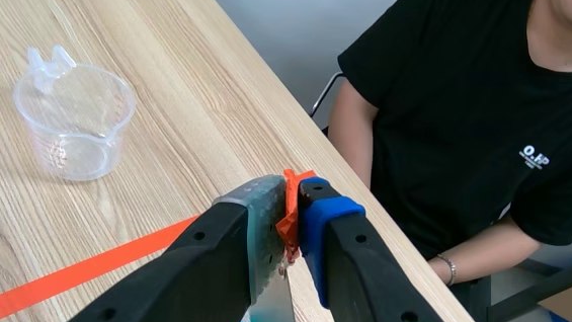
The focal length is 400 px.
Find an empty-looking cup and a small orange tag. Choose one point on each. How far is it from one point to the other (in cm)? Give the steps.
Empty-looking cup: at (75, 106), depth ≈ 40.3 cm
Small orange tag: at (287, 226), depth ≈ 11.9 cm
Offset in the image plane ≈ 26.5 cm
Depth offset = 40.3 - 11.9 = 28.4 cm
Total distance = sqrt(offset in the image plane^2 + depth offset^2) = sqrt(26.5^2 + 28.4^2) = 38.8 cm
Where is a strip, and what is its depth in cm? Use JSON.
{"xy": [25, 296], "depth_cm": 32.5}
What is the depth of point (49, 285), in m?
0.336
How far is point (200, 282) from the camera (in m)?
0.080
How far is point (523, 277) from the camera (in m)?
1.756
